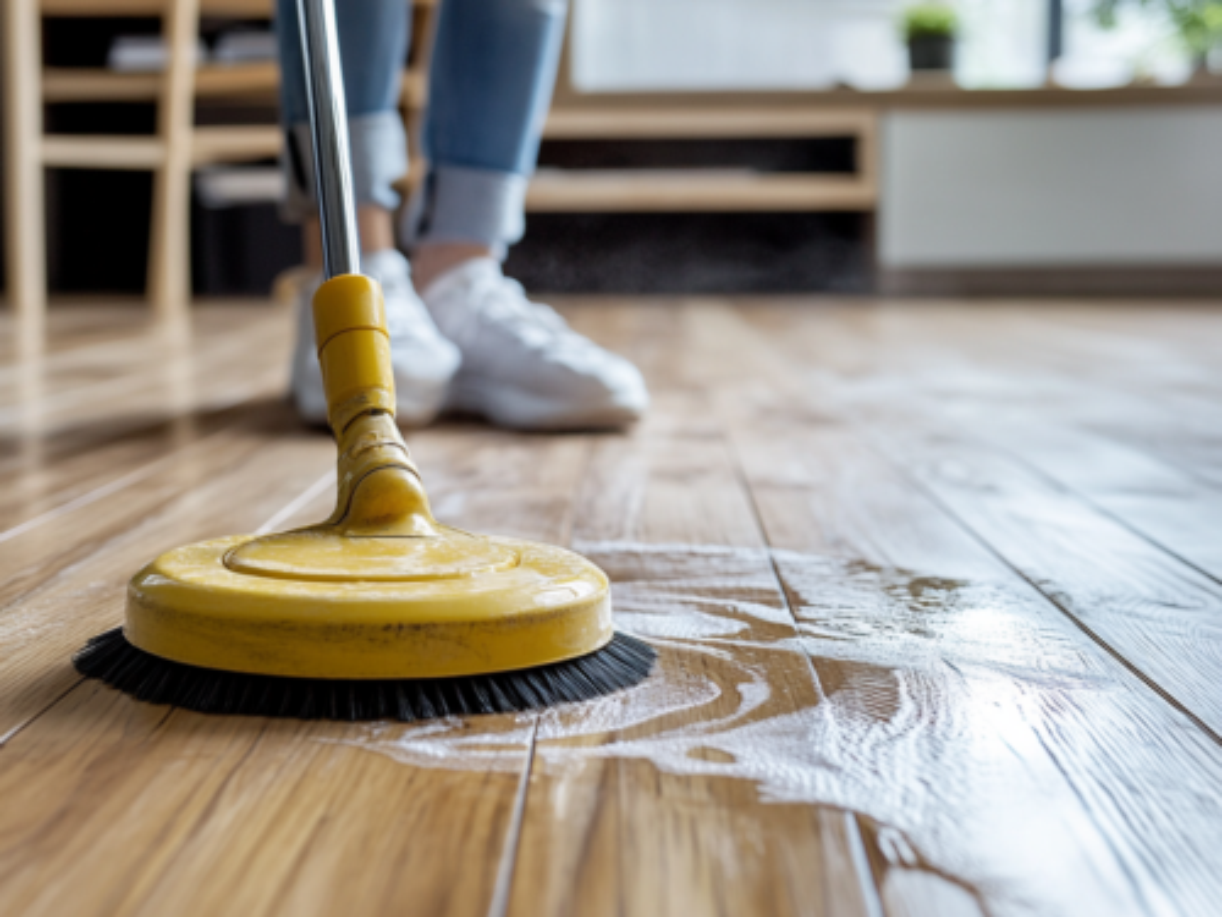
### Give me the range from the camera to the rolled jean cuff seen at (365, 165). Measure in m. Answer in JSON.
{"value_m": 1.87}

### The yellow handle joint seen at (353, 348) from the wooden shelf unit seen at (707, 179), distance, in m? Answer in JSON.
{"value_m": 3.40}

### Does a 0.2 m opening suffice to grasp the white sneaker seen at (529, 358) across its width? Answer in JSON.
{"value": true}

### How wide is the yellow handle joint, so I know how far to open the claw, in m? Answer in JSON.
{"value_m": 0.04}

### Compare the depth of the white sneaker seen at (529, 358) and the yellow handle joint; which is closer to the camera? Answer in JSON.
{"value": "yellow handle joint"}

